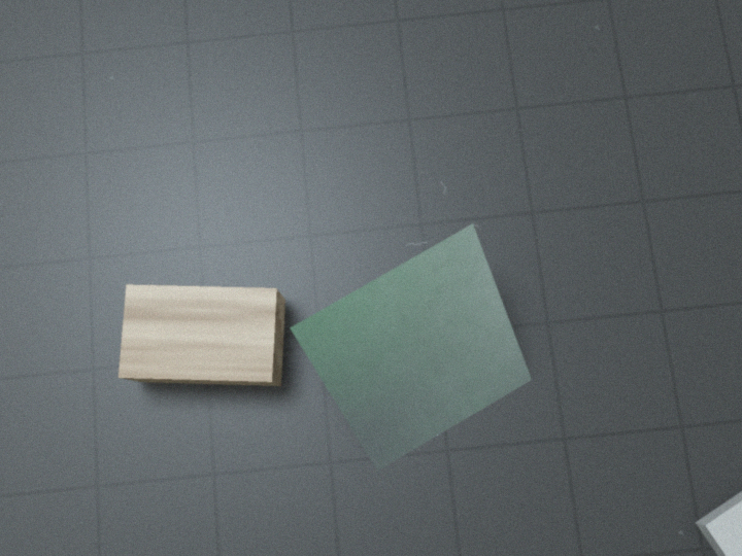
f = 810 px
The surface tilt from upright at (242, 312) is 90°.
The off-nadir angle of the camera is 11°.
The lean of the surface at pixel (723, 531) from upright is 90°.
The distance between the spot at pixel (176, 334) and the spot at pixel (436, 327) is 0.091 meters.
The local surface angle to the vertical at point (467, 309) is 44°.
